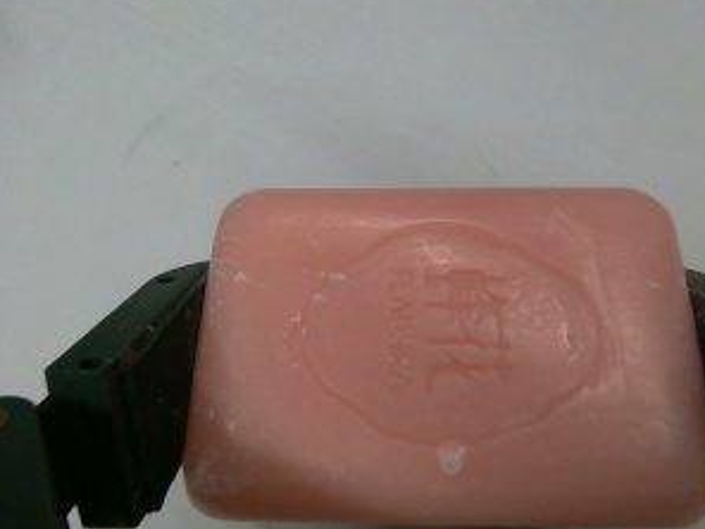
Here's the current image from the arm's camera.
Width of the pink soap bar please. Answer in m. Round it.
0.05 m
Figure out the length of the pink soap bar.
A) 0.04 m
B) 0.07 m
B
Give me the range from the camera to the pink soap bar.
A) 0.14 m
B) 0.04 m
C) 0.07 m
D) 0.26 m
C
